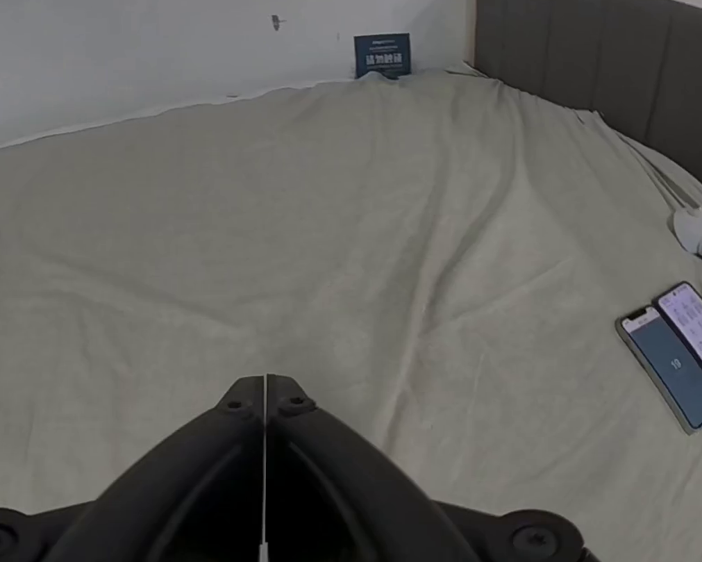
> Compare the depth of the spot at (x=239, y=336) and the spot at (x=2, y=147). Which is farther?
spot at (x=2, y=147)
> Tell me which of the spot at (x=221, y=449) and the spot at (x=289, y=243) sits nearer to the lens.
spot at (x=221, y=449)
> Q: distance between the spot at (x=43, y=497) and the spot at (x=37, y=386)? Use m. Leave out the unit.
0.109
